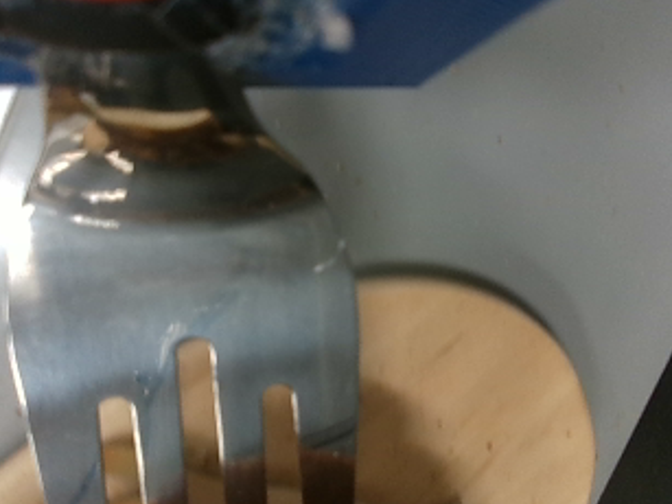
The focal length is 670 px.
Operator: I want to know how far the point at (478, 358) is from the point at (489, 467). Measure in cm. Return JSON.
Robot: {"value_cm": 2.7}
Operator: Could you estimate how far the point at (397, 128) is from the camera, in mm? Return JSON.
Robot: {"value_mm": 153}
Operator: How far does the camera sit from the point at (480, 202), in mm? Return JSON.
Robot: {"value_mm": 162}
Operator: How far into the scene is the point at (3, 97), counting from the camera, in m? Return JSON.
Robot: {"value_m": 0.134}
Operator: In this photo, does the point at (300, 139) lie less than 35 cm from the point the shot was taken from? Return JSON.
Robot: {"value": true}
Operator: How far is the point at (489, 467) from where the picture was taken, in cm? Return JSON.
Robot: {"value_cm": 15.8}
